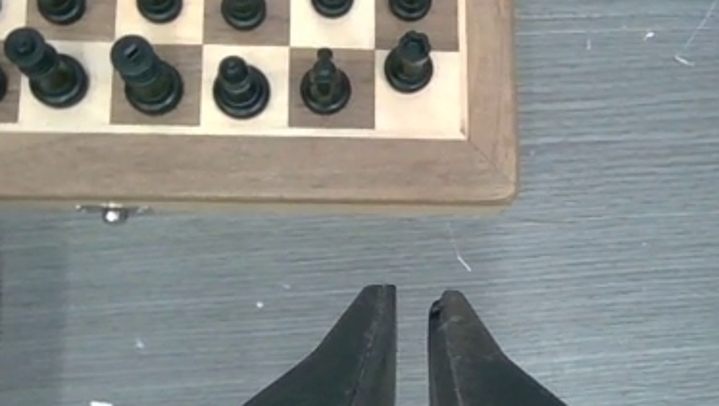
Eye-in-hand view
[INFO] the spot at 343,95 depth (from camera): 29.1 cm
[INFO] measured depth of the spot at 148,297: 30.9 cm
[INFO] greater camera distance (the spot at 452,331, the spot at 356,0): the spot at 356,0
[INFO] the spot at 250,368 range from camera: 30.6 cm
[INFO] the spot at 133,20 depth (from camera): 30.1 cm
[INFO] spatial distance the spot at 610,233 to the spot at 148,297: 17.6 cm
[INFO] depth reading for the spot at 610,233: 31.8 cm
